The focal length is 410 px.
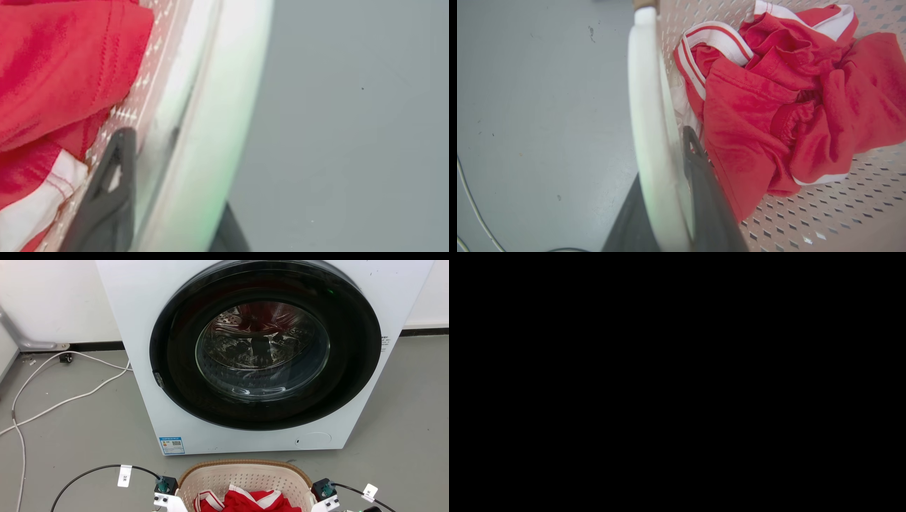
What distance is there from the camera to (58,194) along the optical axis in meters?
0.17

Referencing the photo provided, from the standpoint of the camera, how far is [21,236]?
168 millimetres

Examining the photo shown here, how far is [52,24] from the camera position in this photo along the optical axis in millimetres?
160

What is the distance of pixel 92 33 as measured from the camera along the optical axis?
163 millimetres

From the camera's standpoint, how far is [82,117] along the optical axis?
0.542ft

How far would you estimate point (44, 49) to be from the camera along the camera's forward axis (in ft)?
0.52

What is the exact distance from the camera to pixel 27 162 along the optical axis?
0.17m
